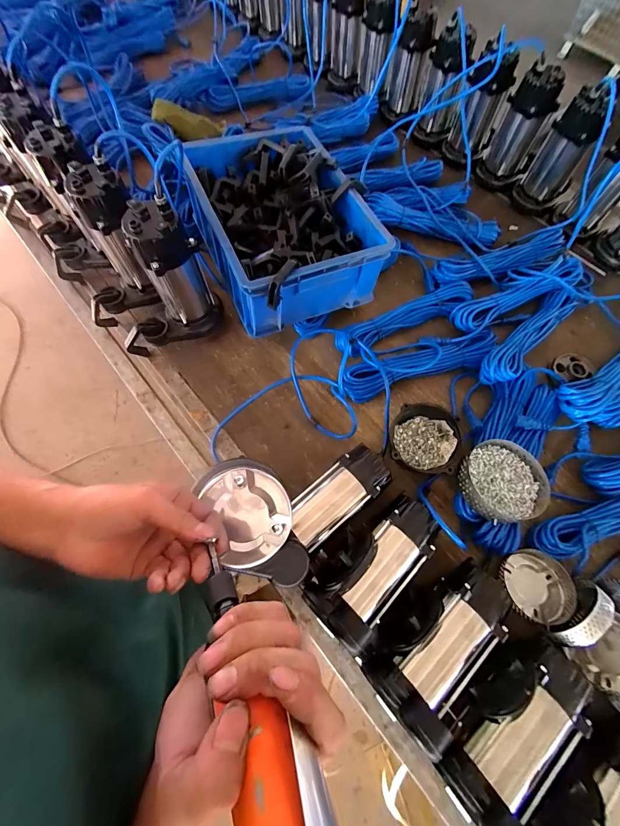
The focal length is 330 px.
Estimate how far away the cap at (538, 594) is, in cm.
53.8
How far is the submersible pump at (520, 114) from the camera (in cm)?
82.7
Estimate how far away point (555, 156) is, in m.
0.750
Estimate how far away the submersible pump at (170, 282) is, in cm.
61.1
